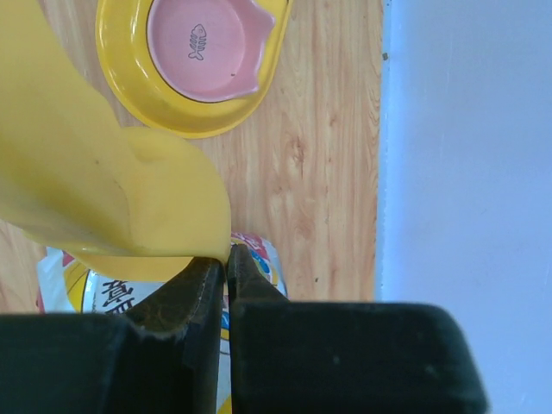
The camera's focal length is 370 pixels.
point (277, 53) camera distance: 46.0 cm.
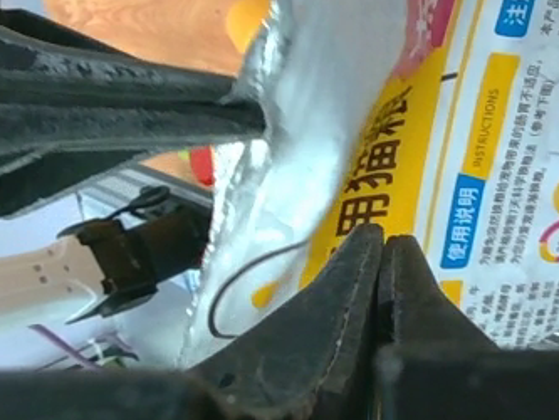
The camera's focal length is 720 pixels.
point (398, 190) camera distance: 18.4 cm.
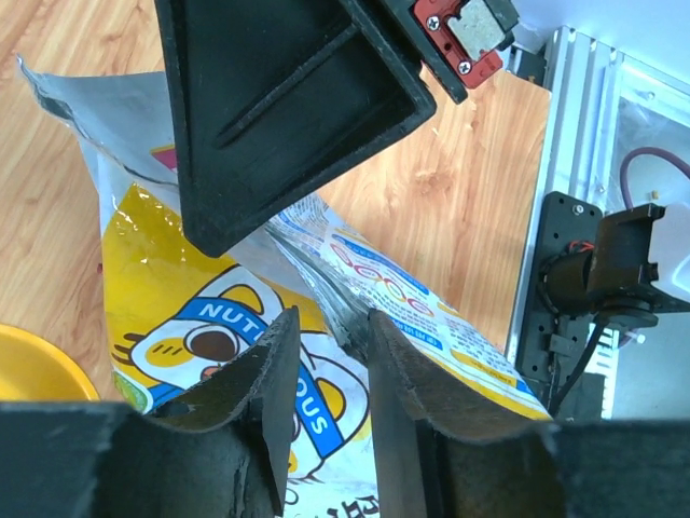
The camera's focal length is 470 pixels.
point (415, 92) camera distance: 9.5 cm.
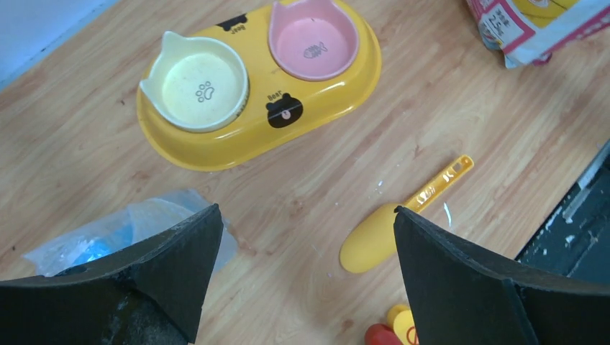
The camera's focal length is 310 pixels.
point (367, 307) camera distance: 42.0 cm.
